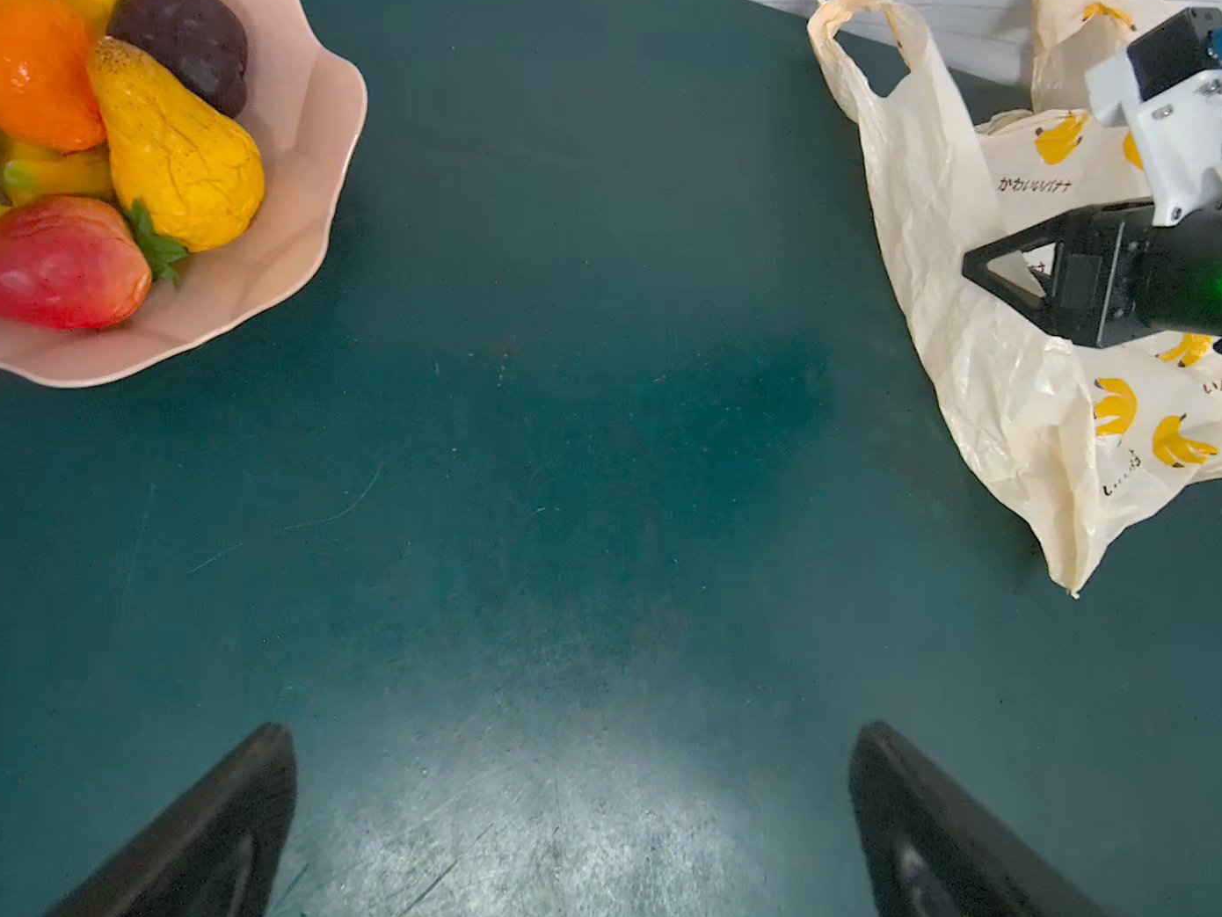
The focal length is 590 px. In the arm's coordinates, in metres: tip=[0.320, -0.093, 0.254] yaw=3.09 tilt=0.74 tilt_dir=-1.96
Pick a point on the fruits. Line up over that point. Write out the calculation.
Fruits: at (38, 131)
Going straight down, the gripper lands at: (438, 639)
Offset right in the picture ~ -0.184 m
Offset up in the picture ~ 0.207 m
Picture right, in the arm's axes = (cos(yaw), sin(yaw)) = (cos(3.09), sin(3.09)) = (-0.999, 0.052)
Picture up, in the arm's axes = (-sin(yaw), cos(yaw)) = (-0.052, -0.999)
Move = offset right * picture right + offset up * picture up = -0.184 * (-0.999, 0.052) + 0.207 * (-0.052, -0.999) = (0.173, -0.216) m
Target = tip + move = (0.320, -0.093) + (0.173, -0.216) = (0.493, -0.309) m
Distance to move = sqrt(0.173**2 + (-0.216)**2) = 0.277 m
Lined up to begin with (within 0.02 m)? 0.277 >= 0.02, so no
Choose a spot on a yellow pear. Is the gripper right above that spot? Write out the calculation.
Yellow pear: at (175, 158)
Going straight down, the gripper lands at: (438, 639)
Offset right in the picture ~ -0.131 m
Offset up in the picture ~ 0.203 m
Picture right, in the arm's axes = (cos(yaw), sin(yaw)) = (cos(3.09), sin(3.09)) = (-0.999, 0.052)
Picture up, in the arm's axes = (-sin(yaw), cos(yaw)) = (-0.052, -0.999)
Move = offset right * picture right + offset up * picture up = -0.131 * (-0.999, 0.052) + 0.203 * (-0.052, -0.999) = (0.120, -0.210) m
Target = tip + move = (0.320, -0.093) + (0.120, -0.210) = (0.440, -0.303) m
Distance to move = sqrt(0.120**2 + (-0.210)**2) = 0.242 m
Lined up (within 0.02 m)? 0.242 >= 0.02, so no
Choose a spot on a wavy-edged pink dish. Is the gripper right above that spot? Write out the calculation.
Wavy-edged pink dish: at (301, 221)
Going straight down, the gripper lands at: (438, 639)
Offset right in the picture ~ -0.081 m
Offset up in the picture ~ 0.198 m
Picture right, in the arm's axes = (cos(yaw), sin(yaw)) = (cos(3.09), sin(3.09)) = (-0.999, 0.052)
Picture up, in the arm's axes = (-sin(yaw), cos(yaw)) = (-0.052, -0.999)
Move = offset right * picture right + offset up * picture up = -0.081 * (-0.999, 0.052) + 0.198 * (-0.052, -0.999) = (0.071, -0.202) m
Target = tip + move = (0.320, -0.093) + (0.071, -0.202) = (0.391, -0.295) m
Distance to move = sqrt(0.071**2 + (-0.202)**2) = 0.214 m
Lined up (within 0.02 m)? 0.214 >= 0.02, so no
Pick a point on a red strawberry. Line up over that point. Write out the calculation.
Red strawberry: at (42, 262)
Going straight down, the gripper lands at: (438, 639)
Offset right in the picture ~ -0.173 m
Offset up in the picture ~ 0.150 m
Picture right, in the arm's axes = (cos(yaw), sin(yaw)) = (cos(3.09), sin(3.09)) = (-0.999, 0.052)
Picture up, in the arm's axes = (-sin(yaw), cos(yaw)) = (-0.052, -0.999)
Move = offset right * picture right + offset up * picture up = -0.173 * (-0.999, 0.052) + 0.150 * (-0.052, -0.999) = (0.165, -0.159) m
Target = tip + move = (0.320, -0.093) + (0.165, -0.159) = (0.485, -0.252) m
Distance to move = sqrt(0.165**2 + (-0.159)**2) = 0.229 m
Lined up to begin with (within 0.02 m)? 0.229 >= 0.02, so no
